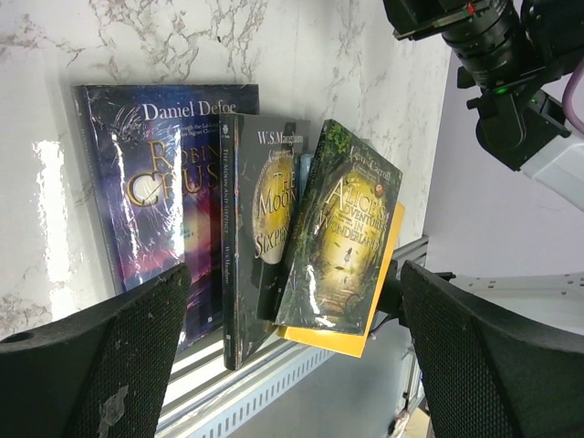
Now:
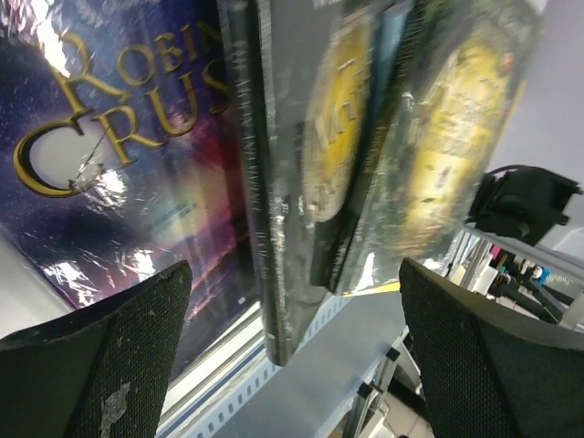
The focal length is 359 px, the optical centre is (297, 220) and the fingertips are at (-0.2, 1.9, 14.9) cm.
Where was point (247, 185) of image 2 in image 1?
[223, 219]
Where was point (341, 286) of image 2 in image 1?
[279, 317]
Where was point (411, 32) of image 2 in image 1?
[314, 165]
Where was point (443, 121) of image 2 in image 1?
[341, 216]
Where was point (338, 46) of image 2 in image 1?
[272, 163]
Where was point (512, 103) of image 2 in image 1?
[391, 215]
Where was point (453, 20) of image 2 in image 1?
[338, 161]
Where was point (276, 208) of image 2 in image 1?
[236, 233]
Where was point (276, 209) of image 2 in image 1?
[236, 234]
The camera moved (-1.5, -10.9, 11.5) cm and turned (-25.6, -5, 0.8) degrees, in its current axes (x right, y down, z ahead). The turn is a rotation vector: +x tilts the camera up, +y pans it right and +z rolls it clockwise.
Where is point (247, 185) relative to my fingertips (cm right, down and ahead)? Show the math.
Same point in image 1: (223, 219)
Lens distortion: small
Corrected for the turn = (223, 219) rotated by (25.6, 5, -0.8) degrees = (248, 49)
Parallax in y = 49 - 185 = -136 px
Pixels from centre = 49 - 220 = -171 px
Depth = (focal length · move down - pixels from centre · move ahead) / parallax = (359 · (-10.9) - (-171) · 11.5) / (-136) = (-3913.1 - (-1966.5)) / (-136) = -1946.6 / (-136) = 14.3 cm
Right of the camera = (x - centre x) · depth / focal length = (247 - 297) · 14.3 / 359 = -2.0 cm
Down from the camera = (y - centre y) · depth / focal length = (185 - 220) · 14.3 / 359 = -1.4 cm
Offset = (right, down, depth) - fingertips = (-2.0, -1.4, 14.3) - (-0.2, 1.9, 14.9) = (-1.8, -3.3, -0.6) cm
Between the fingers? no
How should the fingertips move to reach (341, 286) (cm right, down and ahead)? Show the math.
Same point in image 1: (279, 317)
Lens distortion: small
Corrected for the turn = (279, 317) rotated by (25.6, 5, -0.8) degrees = (311, 154)
Parallax in y = 154 - 286 = -132 px
Pixels from centre = 154 - 220 = -66 px
Depth = (focal length · move down - pixels from centre · move ahead) / parallax = (359 · (-10.9) - (-66) · 11.5) / (-132) = (-3913.1 - (-759)) / (-132) = -3154.1 / (-132) = 23.9 cm
Right of the camera = (x - centre x) · depth / focal length = (341 - 297) · 23.9 / 359 = 2.9 cm
Down from the camera = (y - centre y) · depth / focal length = (286 - 220) · 23.9 / 359 = 4.4 cm
Offset = (right, down, depth) - fingertips = (2.9, 4.4, 23.9) - (-0.2, 1.9, 14.9) = (3.1, 2.5, 9.0) cm
Between the fingers? no
